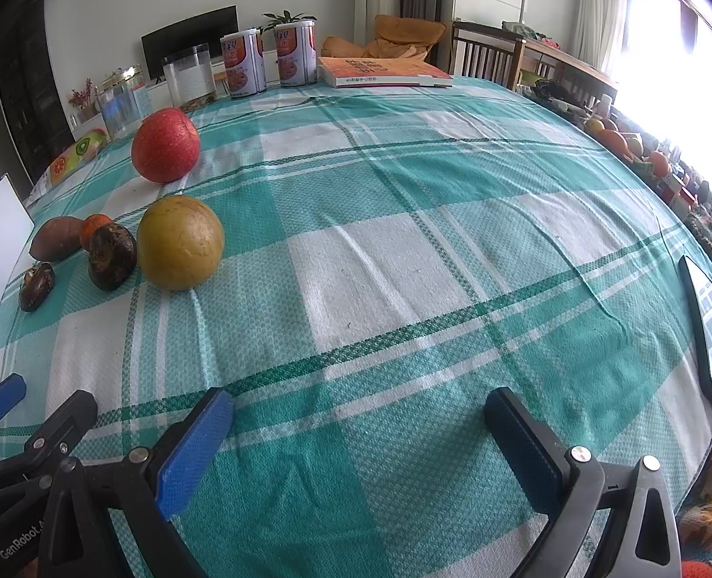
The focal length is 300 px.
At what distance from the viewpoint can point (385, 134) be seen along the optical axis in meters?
0.257

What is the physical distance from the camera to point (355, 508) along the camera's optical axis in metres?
0.082

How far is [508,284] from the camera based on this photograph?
145 mm

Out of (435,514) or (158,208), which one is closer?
(435,514)

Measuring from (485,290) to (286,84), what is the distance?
1.542ft

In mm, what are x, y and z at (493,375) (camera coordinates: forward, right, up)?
(114, 59, -36)

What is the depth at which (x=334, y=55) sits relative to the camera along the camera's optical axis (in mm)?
1441

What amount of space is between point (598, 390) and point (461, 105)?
1.257 feet

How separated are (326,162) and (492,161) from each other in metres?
0.148

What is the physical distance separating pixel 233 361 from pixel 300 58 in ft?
1.559

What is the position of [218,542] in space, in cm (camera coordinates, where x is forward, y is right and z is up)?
(7.0, -5.1, -9.1)

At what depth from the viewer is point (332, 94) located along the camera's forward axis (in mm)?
352

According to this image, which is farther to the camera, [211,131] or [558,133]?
[558,133]

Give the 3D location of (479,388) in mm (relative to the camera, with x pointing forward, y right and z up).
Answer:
(111, 51, -41)

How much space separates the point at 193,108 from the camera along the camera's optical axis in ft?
1.233

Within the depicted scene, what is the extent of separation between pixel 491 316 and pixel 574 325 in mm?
52

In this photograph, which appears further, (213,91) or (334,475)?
(213,91)

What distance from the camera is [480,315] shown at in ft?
0.436

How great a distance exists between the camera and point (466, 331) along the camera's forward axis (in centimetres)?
12.8

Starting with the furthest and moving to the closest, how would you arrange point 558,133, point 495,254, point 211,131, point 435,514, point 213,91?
1. point 213,91
2. point 558,133
3. point 211,131
4. point 495,254
5. point 435,514

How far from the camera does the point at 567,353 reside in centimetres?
11.7

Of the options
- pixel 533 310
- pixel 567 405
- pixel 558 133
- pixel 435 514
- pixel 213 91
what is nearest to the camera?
pixel 435 514

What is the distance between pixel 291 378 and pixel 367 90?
421mm
